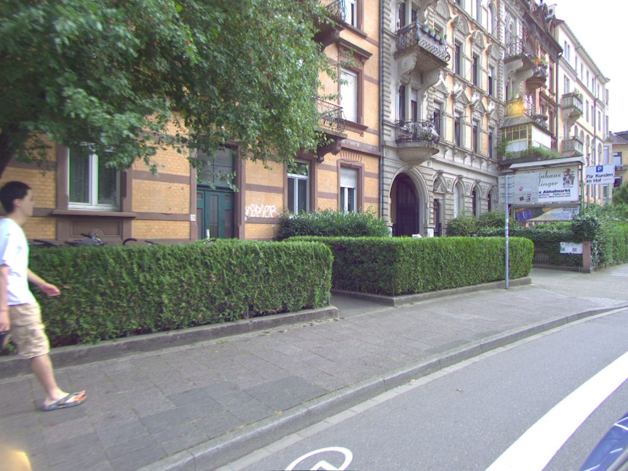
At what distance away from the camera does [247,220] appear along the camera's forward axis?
11.5m

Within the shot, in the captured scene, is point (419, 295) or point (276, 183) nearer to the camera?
point (419, 295)

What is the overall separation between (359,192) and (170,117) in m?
12.3

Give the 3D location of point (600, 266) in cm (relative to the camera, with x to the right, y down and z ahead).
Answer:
(1212, 125, 1650)

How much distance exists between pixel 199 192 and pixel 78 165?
2891mm

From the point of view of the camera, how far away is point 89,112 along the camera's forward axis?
3144 millimetres

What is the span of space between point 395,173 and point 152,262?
13.4 m

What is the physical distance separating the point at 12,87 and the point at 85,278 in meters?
1.98

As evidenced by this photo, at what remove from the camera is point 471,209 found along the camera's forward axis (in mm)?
21789

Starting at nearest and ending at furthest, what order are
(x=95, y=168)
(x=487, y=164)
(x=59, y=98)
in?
(x=59, y=98)
(x=95, y=168)
(x=487, y=164)

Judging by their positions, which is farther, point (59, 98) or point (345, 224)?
point (345, 224)

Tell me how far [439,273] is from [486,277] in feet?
7.39

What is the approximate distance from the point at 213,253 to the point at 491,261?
7.66 m

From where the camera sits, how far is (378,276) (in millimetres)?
7923

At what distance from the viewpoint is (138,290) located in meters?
4.55

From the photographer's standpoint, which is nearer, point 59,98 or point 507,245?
point 59,98

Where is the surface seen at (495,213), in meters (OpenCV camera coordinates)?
(10.06, -1.16, 21.51)

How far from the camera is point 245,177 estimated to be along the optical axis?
11.4 meters

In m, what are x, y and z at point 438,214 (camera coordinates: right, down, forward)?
(6.35, -1.03, 19.88)

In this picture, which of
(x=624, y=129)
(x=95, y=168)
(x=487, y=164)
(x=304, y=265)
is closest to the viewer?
(x=304, y=265)

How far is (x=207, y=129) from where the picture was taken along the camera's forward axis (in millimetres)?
4497

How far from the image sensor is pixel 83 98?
265 cm

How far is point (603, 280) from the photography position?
1319 centimetres
